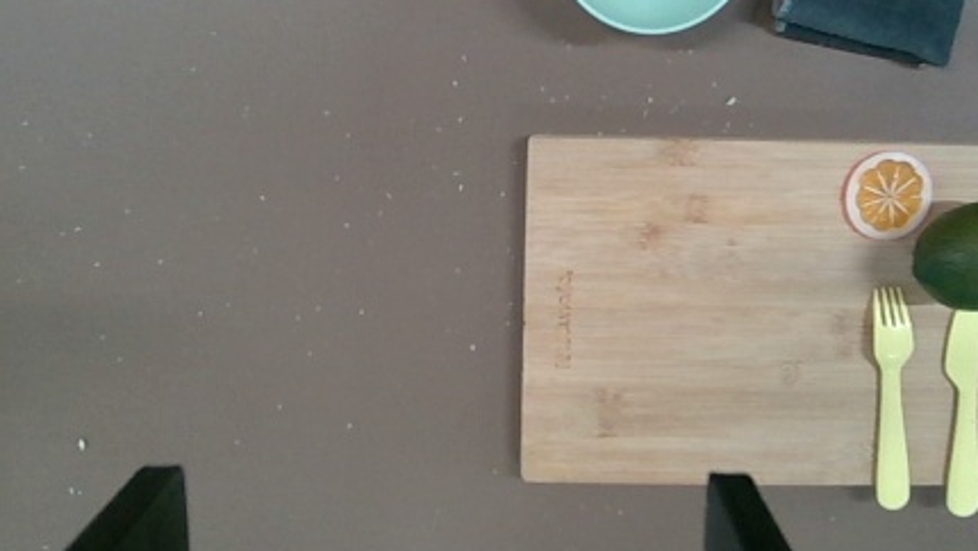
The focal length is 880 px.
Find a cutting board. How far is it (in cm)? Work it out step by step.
Position in the image: (690, 303)
Endpoints: (771, 483), (779, 141)
Apparent size = √((779 − 771)² + (483 − 141)²) = 342 px
Actual size ≈ 23.5 cm
Depth = focal length × actual size / apparent size = 880 × 23.5 / 342 = 60.5 cm
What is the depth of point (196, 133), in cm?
57.5
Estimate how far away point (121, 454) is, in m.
0.61
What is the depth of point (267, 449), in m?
0.61
